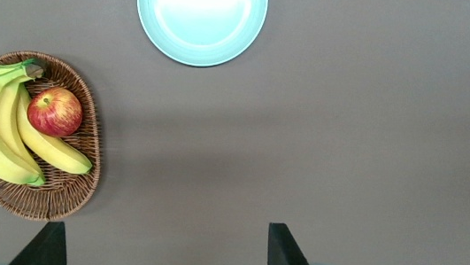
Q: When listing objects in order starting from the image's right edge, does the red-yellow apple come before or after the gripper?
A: after
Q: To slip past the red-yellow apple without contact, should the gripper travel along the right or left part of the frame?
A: right
